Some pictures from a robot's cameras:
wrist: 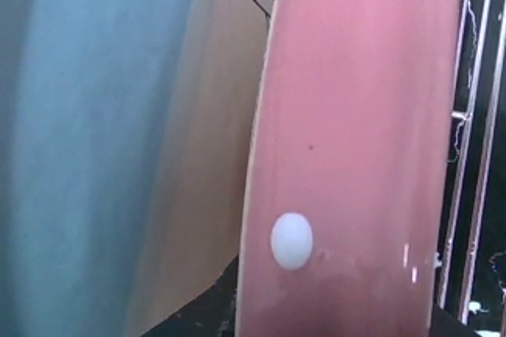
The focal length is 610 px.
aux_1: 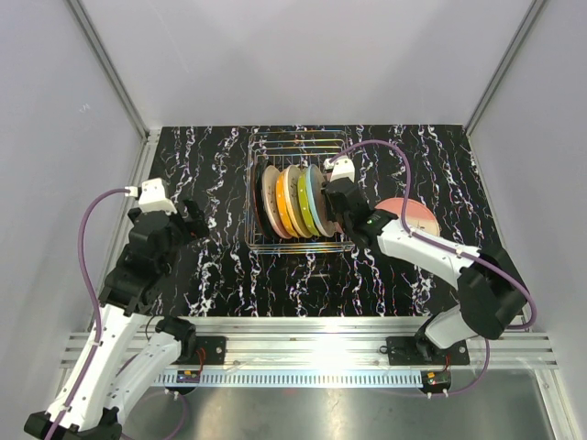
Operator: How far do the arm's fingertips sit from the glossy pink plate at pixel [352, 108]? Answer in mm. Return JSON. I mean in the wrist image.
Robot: {"result_mm": 76}
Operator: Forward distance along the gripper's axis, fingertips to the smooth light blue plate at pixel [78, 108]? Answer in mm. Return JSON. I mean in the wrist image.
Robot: {"result_mm": 7}
